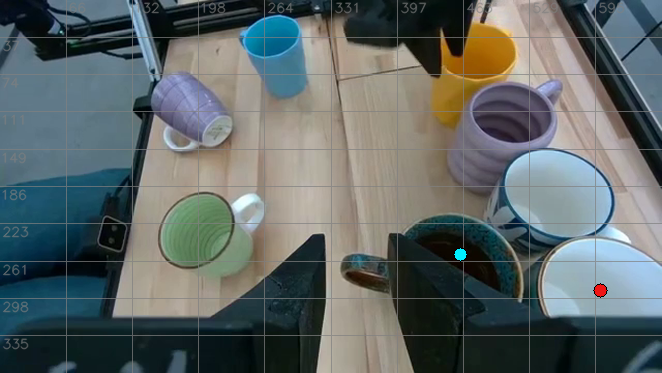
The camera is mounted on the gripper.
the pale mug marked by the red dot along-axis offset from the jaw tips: 10.9 cm.
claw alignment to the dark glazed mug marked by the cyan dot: Right 11.0 cm, then down 10.4 cm.
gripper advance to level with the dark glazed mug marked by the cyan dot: 16.7 cm.
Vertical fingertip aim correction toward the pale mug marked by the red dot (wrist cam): Down.
